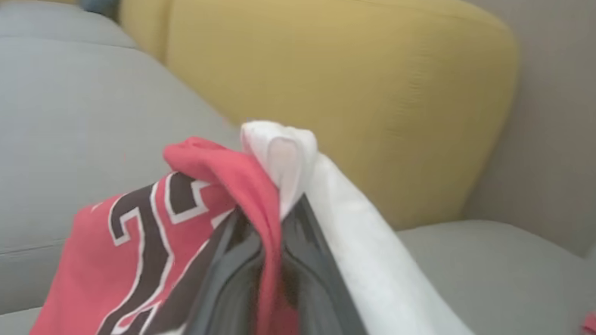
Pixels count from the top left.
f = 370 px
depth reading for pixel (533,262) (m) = 0.497
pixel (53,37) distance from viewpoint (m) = 1.211
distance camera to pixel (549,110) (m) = 0.673
